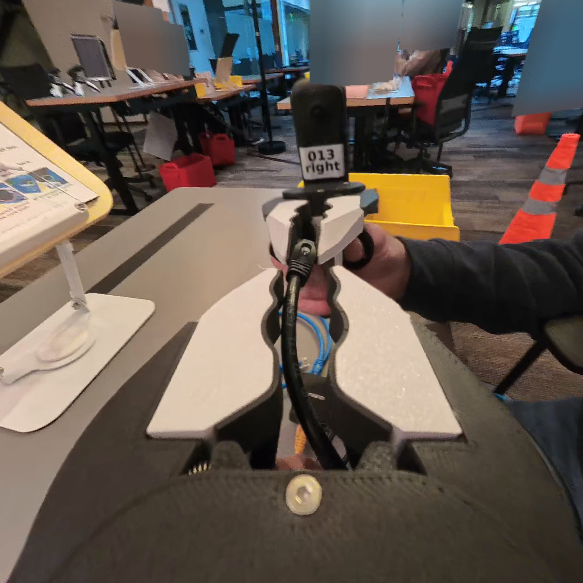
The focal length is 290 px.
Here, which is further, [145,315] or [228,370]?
[145,315]

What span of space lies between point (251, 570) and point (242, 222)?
70.9cm

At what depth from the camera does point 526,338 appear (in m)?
1.193

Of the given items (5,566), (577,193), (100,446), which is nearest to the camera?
(100,446)

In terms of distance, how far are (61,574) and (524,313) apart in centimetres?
40.0

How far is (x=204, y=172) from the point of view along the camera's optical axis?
284.8cm

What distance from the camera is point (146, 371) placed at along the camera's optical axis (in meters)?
0.079

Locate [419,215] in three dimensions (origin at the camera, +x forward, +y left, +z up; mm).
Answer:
(598, -271, 160)

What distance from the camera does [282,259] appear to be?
0.504 ft

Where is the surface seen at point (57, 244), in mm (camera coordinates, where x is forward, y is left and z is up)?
(404, 312, 63)

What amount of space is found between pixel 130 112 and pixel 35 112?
2.526 ft

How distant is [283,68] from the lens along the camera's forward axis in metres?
4.954

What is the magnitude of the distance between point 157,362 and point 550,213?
1.556 m

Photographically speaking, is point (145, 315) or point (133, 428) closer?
point (133, 428)

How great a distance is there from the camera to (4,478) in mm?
307

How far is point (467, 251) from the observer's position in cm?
31.5

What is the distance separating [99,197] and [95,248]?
308mm

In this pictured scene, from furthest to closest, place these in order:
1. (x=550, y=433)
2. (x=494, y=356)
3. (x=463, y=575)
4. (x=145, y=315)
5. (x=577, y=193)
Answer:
(x=577, y=193) > (x=494, y=356) > (x=145, y=315) > (x=550, y=433) > (x=463, y=575)

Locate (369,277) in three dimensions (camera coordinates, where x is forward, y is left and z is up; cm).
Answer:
(28.2, -7.7, 1.4)

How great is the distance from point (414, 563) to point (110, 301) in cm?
57.7

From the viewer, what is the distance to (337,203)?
0.687 ft

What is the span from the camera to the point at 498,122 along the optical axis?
410.3cm

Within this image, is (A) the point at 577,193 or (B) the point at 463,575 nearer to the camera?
(B) the point at 463,575
